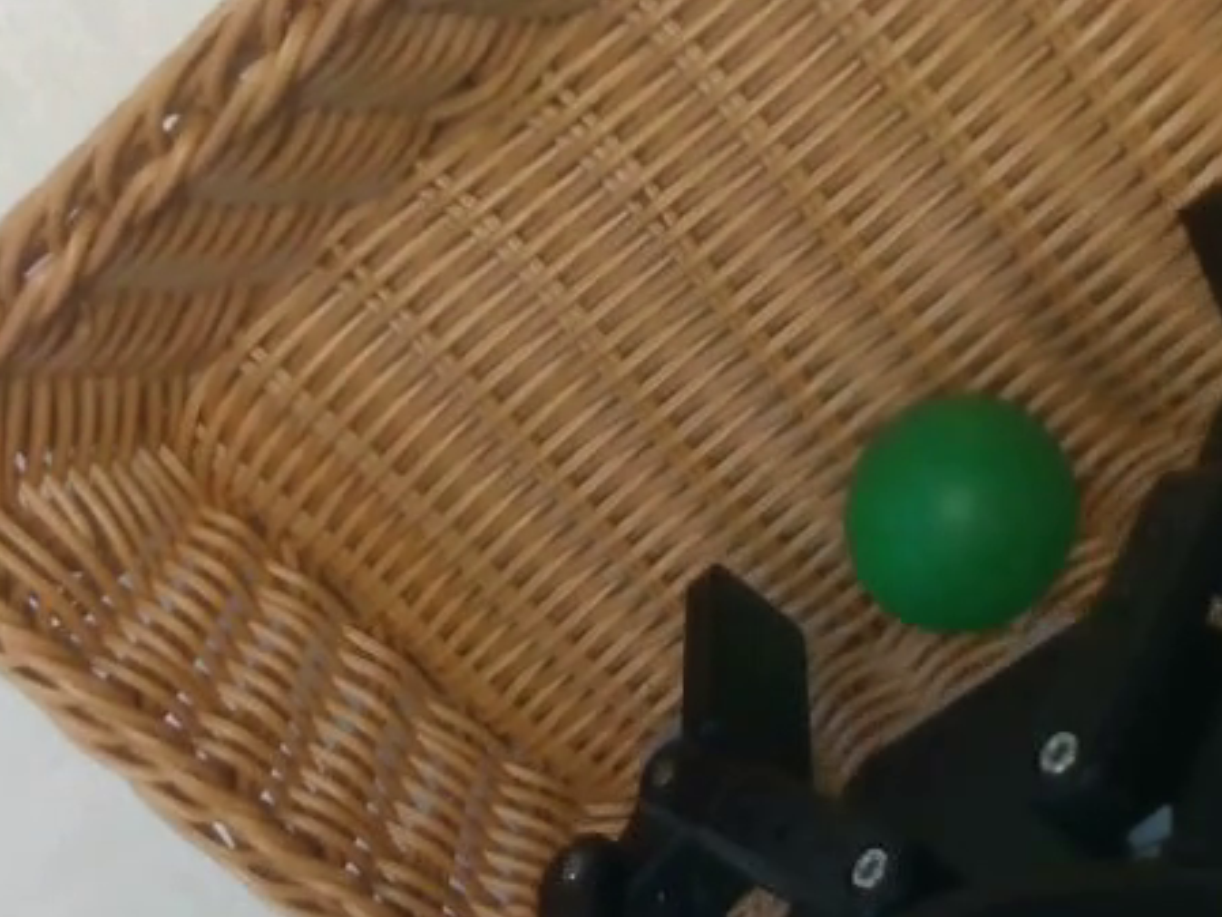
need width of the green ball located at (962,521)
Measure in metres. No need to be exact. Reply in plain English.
The width across the green ball located at (962,521) works out to 0.04 metres.
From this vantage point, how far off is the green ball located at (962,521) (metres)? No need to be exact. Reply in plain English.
The green ball located at (962,521) lies at roughly 0.30 metres from the camera.
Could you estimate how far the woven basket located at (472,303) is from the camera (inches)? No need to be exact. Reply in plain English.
From where the picture was taken, the woven basket located at (472,303) is about 12 inches away.
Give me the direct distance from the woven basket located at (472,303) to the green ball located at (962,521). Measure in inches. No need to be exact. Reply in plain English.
Straight-line distance, the woven basket located at (472,303) to the green ball located at (962,521): 4 inches.
